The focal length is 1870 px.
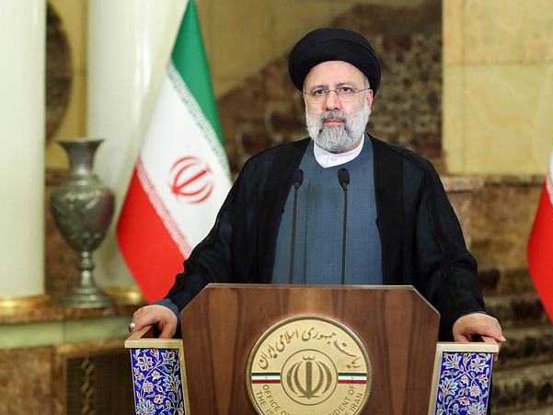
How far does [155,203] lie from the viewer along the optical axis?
8271 millimetres

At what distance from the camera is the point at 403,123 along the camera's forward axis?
16697mm

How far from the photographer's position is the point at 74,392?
28.2 feet

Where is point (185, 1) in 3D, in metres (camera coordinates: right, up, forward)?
(-0.47, 1.05, 9.56)

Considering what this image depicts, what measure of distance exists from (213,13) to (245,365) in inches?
544

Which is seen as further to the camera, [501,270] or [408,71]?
[408,71]

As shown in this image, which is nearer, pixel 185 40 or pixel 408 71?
pixel 185 40

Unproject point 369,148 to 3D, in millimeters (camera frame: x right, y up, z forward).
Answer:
(276, 175, 5542)

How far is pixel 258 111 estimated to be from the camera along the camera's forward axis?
698 inches

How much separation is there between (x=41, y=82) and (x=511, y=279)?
4878 millimetres

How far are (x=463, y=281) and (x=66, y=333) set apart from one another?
4094 millimetres

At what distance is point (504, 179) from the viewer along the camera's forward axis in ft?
43.5

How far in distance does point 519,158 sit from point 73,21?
3.43 meters

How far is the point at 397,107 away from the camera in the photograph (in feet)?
55.7

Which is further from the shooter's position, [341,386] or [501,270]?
[501,270]

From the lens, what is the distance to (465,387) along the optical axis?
4217 mm

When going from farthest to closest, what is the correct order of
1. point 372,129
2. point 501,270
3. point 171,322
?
point 372,129 > point 501,270 > point 171,322

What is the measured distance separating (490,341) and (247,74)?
13944 mm

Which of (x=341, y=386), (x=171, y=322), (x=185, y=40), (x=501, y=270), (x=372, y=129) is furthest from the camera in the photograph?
(x=372, y=129)

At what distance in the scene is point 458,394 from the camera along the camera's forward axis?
13.9 ft

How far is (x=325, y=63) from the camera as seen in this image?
524 centimetres

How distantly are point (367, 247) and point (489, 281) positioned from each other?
7473 mm

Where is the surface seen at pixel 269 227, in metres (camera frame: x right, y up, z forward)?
(-0.02, -0.06, 5.26)
